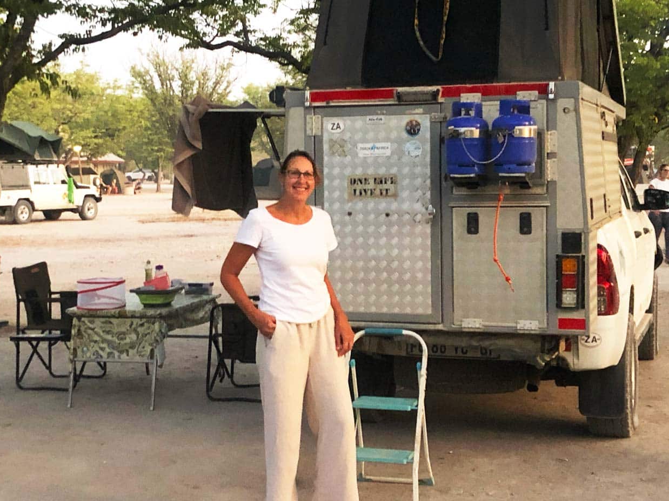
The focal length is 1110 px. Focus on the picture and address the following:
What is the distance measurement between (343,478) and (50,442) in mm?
2773

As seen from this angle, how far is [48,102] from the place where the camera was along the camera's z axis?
64438mm

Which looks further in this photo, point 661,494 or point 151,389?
point 151,389

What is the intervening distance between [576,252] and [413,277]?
99 cm

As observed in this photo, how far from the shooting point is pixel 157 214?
38963mm

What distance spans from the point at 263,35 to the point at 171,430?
11741 mm

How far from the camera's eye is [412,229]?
6.79 metres

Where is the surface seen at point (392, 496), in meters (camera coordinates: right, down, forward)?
(0.31, 1.33, 6.06)

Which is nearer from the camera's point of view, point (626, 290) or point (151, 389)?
point (626, 290)

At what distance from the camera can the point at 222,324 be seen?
8494 millimetres

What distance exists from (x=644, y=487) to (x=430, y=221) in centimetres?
194

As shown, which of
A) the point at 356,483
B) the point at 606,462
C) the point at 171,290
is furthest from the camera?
the point at 171,290

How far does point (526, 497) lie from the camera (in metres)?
6.02

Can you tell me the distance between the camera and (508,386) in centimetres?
708

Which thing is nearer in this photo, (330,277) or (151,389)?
(330,277)

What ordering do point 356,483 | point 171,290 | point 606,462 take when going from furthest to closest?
point 171,290
point 606,462
point 356,483

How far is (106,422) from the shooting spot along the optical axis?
25.9ft

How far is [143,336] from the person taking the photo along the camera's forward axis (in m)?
8.32

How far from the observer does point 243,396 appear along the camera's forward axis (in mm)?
8746

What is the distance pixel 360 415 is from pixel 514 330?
1.45m

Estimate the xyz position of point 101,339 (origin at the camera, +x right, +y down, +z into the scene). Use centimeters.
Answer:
(-175, 67, 835)

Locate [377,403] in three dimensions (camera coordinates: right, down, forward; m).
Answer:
(0.23, 0.84, 6.12)

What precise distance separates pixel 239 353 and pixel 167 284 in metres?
1.04
